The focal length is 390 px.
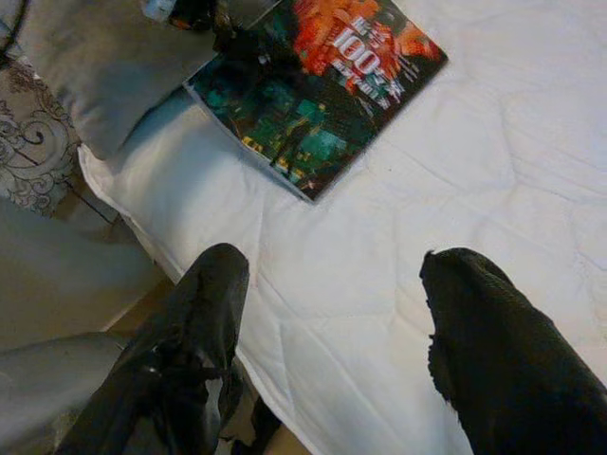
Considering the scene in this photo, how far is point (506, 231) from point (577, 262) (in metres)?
0.040

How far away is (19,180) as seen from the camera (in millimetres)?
438

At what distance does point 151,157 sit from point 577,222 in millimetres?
347

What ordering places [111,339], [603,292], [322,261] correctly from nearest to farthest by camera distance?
[603,292] < [322,261] < [111,339]

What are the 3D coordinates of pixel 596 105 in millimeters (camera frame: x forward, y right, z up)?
(270, 208, 85)

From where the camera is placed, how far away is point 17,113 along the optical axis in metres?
0.423

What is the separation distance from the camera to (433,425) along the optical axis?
0.686 ft

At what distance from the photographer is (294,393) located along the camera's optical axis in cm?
27.4

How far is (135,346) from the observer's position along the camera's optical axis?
0.064 meters

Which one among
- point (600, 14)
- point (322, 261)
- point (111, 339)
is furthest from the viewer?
point (111, 339)

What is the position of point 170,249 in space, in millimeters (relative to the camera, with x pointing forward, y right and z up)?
(350, -120, -23)

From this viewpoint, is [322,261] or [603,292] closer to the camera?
[603,292]

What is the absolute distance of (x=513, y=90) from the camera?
0.296m

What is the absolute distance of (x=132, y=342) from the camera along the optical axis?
2.59 inches

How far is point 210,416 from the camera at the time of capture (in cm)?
6.9

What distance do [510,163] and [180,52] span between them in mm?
302

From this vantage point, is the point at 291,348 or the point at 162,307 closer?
the point at 162,307

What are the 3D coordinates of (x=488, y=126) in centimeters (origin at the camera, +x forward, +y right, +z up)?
(28.4, 13.9, 7.3)

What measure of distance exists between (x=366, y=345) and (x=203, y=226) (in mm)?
166

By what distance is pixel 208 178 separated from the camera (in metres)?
0.334

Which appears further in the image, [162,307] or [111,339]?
[111,339]

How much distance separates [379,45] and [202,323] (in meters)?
0.328

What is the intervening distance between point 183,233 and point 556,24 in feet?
1.196
